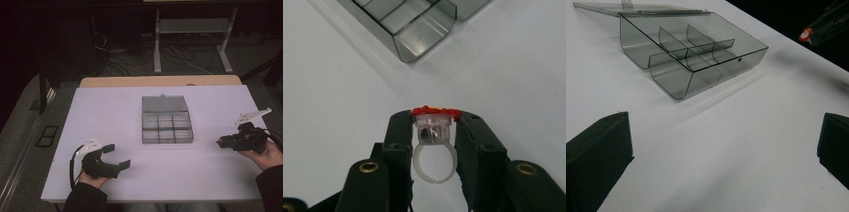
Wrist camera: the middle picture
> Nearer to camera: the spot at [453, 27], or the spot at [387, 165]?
spot at [387, 165]
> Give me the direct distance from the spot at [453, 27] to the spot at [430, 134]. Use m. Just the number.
0.149
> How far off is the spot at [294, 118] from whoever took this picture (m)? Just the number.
0.198
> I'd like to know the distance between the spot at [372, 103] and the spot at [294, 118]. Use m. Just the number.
0.071
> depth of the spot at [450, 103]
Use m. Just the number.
0.186
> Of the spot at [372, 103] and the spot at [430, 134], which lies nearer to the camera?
spot at [430, 134]
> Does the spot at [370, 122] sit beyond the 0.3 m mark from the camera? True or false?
False.
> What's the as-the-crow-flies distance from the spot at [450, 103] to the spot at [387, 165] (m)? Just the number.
0.125
